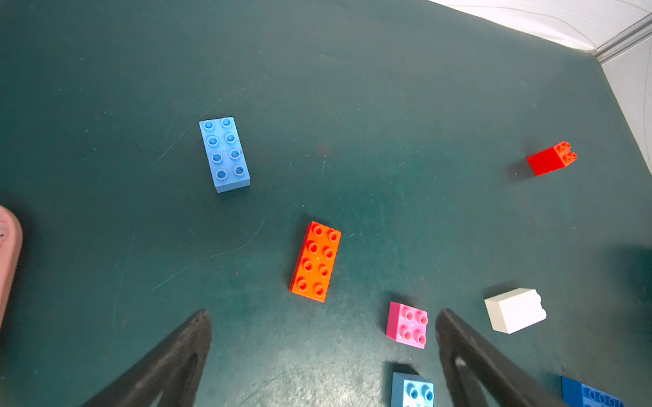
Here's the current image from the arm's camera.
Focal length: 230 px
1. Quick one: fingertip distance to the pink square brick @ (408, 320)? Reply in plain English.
Roughly 157 mm.
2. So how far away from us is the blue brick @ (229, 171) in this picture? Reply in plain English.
It's roughly 211 mm from the lens.
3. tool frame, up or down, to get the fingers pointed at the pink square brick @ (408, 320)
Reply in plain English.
It's down.
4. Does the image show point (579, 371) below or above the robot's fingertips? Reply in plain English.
In the image, point (579, 371) is below the robot's fingertips.
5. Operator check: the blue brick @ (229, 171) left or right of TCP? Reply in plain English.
For the blue brick @ (229, 171), it's left.
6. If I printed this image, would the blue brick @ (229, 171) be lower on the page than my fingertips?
No.
